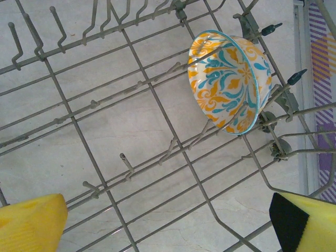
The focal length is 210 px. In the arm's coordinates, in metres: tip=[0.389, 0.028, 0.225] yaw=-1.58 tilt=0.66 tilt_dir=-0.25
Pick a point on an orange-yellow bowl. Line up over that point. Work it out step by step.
Orange-yellow bowl: pixel (231, 81)
Going straight down, the gripper lands at: (141, 177)
Offset right in the image ≈ 0.114 m
Offset up in the image ≈ 0.126 m
Image right, in the arm's axes = (cos(yaw), sin(yaw)) = (cos(-1.58), sin(-1.58)) = (-0.009, -1.000)
Image up, in the arm's axes = (-sin(yaw), cos(yaw)) = (1.000, -0.009)
Move = offset right × image right + offset up × image up = 0.114 × (-0.009, -1.000) + 0.126 × (1.000, -0.009) = (0.125, -0.115) m
New position = tip + move = (0.389, 0.028) + (0.125, -0.115) = (0.514, -0.087) m
Distance to move = √(0.125² + (-0.115)²) = 0.170 m
Lined up before moving (within 0.02 m)? 0.170 ≥ 0.02, so no
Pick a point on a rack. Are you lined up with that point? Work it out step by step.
Rack: pixel (67, 107)
Going straight down, the gripper lands at: (141, 177)
Offset right in the image ≈ -0.101 m
Offset up in the image ≈ 0.092 m
Image right, in the arm's axes = (cos(yaw), sin(yaw)) = (cos(-1.58), sin(-1.58)) = (-0.009, -1.000)
Image up, in the arm's axes = (-sin(yaw), cos(yaw)) = (1.000, -0.009)
Move = offset right × image right + offset up × image up = -0.101 × (-0.009, -1.000) + 0.092 × (1.000, -0.009) = (0.093, 0.100) m
New position = tip + move = (0.389, 0.028) + (0.093, 0.100) = (0.482, 0.128) m
Distance to move = √(0.093² + 0.100²) = 0.137 m
Lined up (within 0.02 m)? 0.137 ≥ 0.02, so no
